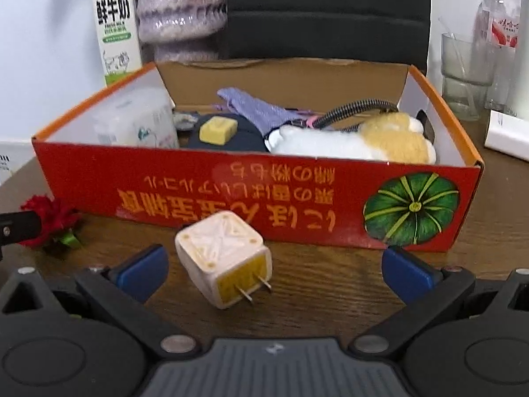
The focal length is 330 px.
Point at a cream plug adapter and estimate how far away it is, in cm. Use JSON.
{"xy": [222, 257], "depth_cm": 16.9}
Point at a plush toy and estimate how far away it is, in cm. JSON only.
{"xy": [364, 139], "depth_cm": 22.4}
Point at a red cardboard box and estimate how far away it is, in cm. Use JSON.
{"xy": [258, 200], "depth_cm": 20.0}
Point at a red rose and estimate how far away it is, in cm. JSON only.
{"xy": [50, 219], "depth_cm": 20.4}
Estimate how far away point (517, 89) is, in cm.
33.3
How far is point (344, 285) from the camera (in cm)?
18.8
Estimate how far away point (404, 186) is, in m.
0.176
